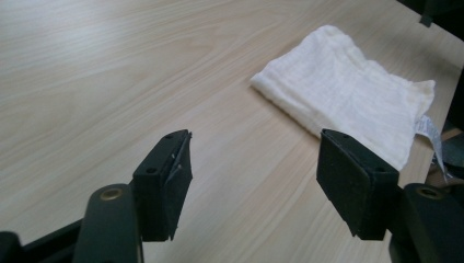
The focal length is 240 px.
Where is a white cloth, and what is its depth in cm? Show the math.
Location: (333, 88)
Edge pixels: (281, 57), (414, 130)
Size in the image = √((414 − 281)² + (130 − 57)²) = 152 px
Physical size ≈ 13.9 cm
Depth = focal length × physical size / size in the image = 240 × 13.9 / 152 = 21.9 cm
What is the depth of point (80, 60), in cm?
19.6
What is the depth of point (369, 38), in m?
0.345
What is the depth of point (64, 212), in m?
0.136
